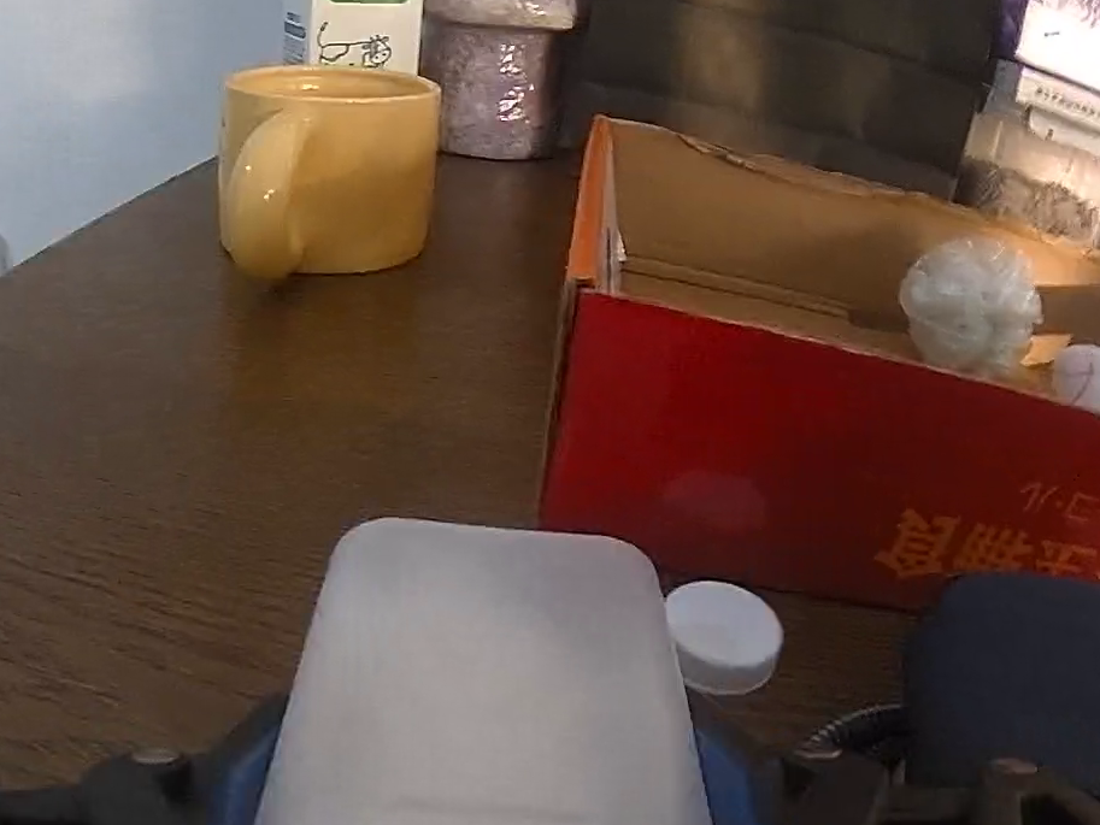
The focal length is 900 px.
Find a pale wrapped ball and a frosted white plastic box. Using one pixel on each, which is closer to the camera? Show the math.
Pale wrapped ball: at (966, 304), depth ~ 33.4 cm
Frosted white plastic box: at (484, 653), depth ~ 13.5 cm
Depths: 13.5 < 33.4
Closer to the camera: frosted white plastic box
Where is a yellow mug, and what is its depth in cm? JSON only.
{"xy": [334, 183], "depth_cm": 34.1}
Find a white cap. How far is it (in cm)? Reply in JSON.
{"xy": [722, 635], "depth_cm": 19.5}
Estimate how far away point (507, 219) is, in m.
0.461
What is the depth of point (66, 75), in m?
0.696
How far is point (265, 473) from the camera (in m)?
0.245
